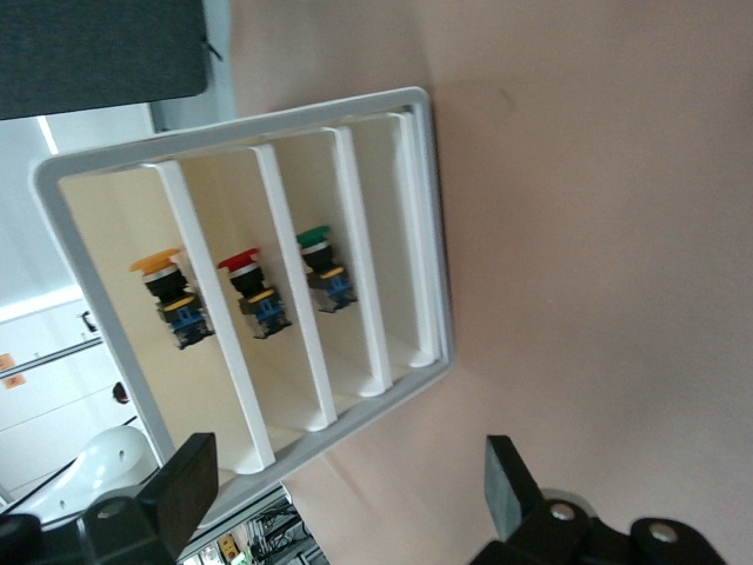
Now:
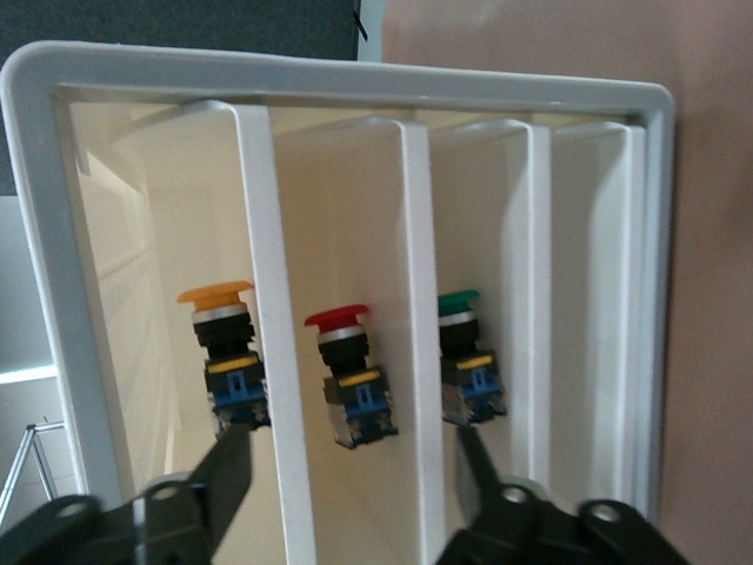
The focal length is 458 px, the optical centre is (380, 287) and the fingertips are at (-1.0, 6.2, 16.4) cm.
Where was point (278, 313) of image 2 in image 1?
[206, 271]
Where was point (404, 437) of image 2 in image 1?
[295, 325]
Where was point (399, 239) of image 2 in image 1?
[268, 211]
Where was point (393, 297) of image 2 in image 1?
[271, 241]
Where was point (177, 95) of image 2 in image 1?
[123, 166]
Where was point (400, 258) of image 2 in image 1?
[271, 222]
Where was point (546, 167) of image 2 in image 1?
[351, 154]
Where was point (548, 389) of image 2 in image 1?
[374, 282]
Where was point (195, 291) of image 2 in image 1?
[141, 262]
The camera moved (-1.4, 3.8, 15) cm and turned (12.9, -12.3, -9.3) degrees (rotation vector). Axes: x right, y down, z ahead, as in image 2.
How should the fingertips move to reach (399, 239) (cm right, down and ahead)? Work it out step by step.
Match in image 1: (268, 211)
Lens distortion: small
Without the rotation = (268, 211) rotated by (-12.9, 12.3, 9.3) degrees = (374, 307)
Disparity in y = 307 - 239 = 68 px
Pixels from centre = 307 - 287 = 20 px
Depth = (focal length × move down - pixels from centre × move ahead) / disparity = (458 × 3.8 - 20 × 15) / 68 = (1740.4 - 300) / 68 = 1440.4 / 68 = 21.2 cm
Right of the camera = (x - centre x) × depth / focal length = (399 - 380) × 21.2 / 458 = 0.9 cm
Down from the camera = (y - centre y) × depth / focal length = (239 - 287) × 21.2 / 458 = -2.2 cm
Offset = (right, down, depth) - fingertips = (0.9, -2.2, 21.2) - (-1.0, 6.2, 16.4) = (1.9, -8.4, 4.8) cm
Would closing now pinch that exact spot? no
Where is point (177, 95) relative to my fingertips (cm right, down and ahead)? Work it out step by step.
Match in image 1: (123, 166)
Lens distortion: small
Without the rotation = (123, 166) rotated by (-12.9, 12.3, 9.3) degrees = (259, 250)
Disparity in y = 250 - 95 = 155 px
Pixels from centre = 250 - 287 = -37 px
Depth = (focal length × move down - pixels from centre × move ahead) / disparity = (458 × 3.8 - (-37) × 15) / 155 = (1740.4 - (-555)) / 155 = 2295.4 / 155 = 14.8 cm
Right of the camera = (x - centre x) × depth / focal length = (177 - 380) × 14.8 / 458 = -6.6 cm
Down from the camera = (y - centre y) × depth / focal length = (95 - 287) × 14.8 / 458 = -6.2 cm
Offset = (right, down, depth) - fingertips = (-6.6, -6.2, 14.8) - (-1.0, 6.2, 16.4) = (-5.6, -12.4, -1.6) cm
Would closing now pinch that exact spot? no
